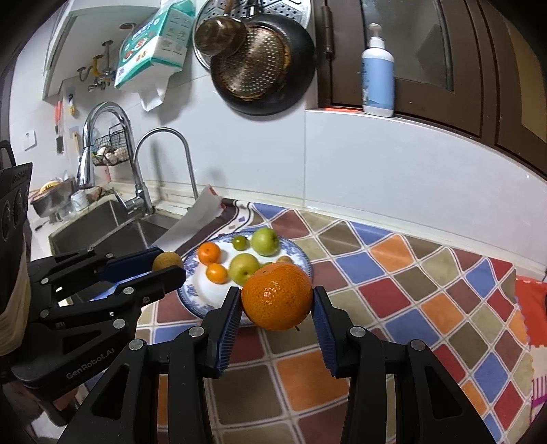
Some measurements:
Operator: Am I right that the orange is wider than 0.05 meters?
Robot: No.
